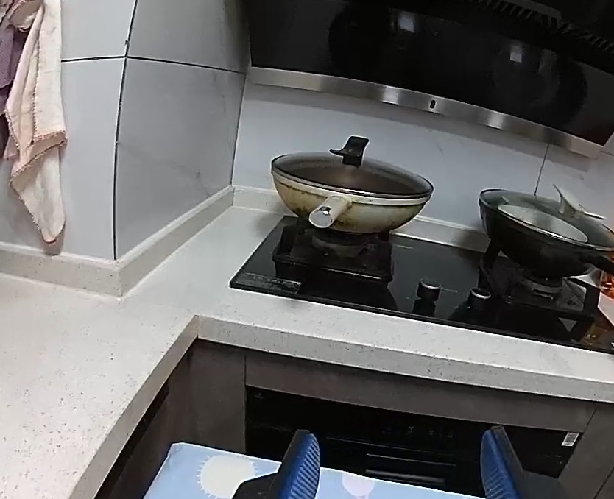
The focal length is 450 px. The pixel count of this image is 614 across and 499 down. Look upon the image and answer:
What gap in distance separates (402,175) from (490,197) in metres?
0.199

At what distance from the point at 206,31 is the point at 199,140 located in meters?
0.231

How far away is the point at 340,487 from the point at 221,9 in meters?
0.871

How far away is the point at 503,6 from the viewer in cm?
72.5

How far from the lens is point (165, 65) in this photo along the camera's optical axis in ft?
2.251

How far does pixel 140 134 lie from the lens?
2.186ft

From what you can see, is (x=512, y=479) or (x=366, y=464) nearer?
(x=512, y=479)

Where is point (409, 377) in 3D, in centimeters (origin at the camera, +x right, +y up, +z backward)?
(15.0, -18.9, -64.0)

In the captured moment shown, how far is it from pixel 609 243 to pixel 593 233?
1.62 inches

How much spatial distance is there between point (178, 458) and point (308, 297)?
0.353 m

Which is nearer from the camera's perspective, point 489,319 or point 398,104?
point 489,319

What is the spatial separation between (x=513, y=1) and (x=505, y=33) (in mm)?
150

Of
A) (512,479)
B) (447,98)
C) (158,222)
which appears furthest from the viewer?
(447,98)

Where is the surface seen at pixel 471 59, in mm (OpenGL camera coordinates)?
(337, 430, -891)

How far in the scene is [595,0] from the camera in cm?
60.8

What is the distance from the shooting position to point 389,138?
43.60 inches

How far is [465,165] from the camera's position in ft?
3.583

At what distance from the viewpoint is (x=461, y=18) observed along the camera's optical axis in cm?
81.9

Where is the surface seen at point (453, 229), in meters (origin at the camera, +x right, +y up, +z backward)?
(0.376, 0.058, -1.134)

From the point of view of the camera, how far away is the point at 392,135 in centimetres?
110.3

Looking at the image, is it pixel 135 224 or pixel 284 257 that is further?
pixel 284 257

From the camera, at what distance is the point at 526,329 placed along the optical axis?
0.715m

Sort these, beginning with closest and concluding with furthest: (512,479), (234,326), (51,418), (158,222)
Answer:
(512,479) → (51,418) → (234,326) → (158,222)
